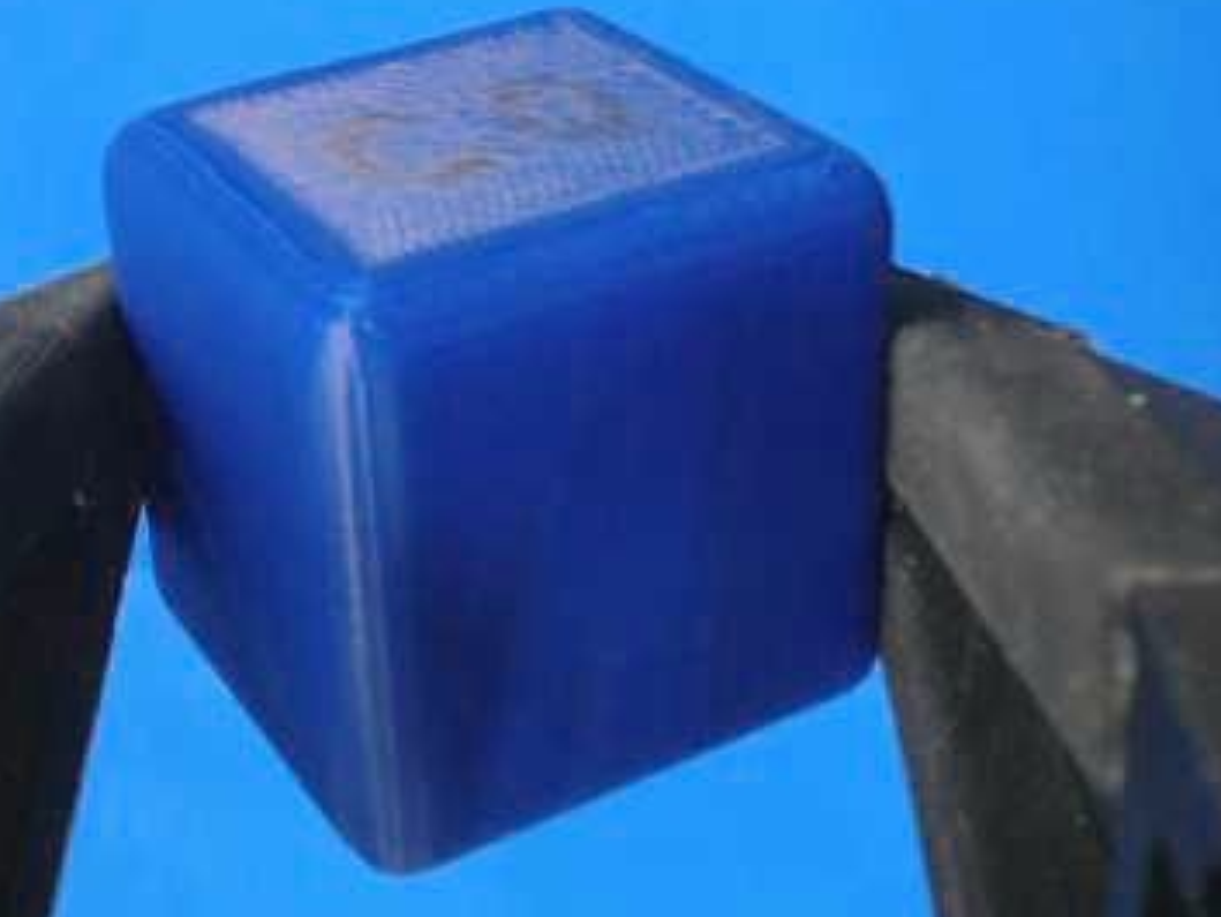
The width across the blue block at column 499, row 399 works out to 4.8 centimeters.
